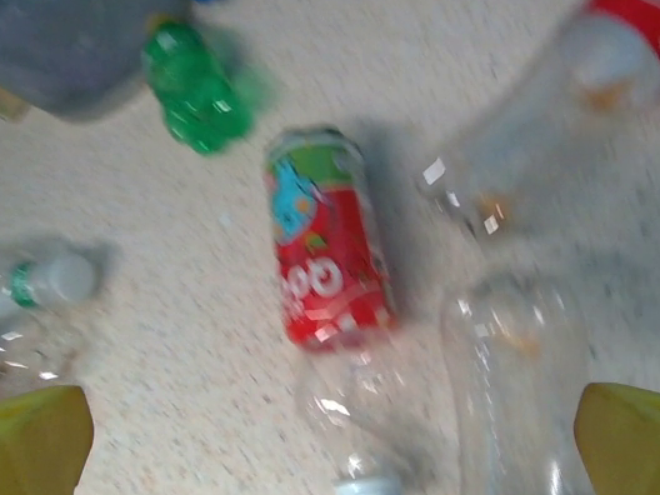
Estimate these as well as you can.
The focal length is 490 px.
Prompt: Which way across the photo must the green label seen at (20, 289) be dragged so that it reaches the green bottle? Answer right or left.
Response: Right.

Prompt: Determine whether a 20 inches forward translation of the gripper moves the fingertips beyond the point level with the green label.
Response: Yes.

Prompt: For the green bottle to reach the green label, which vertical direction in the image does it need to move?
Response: Down.

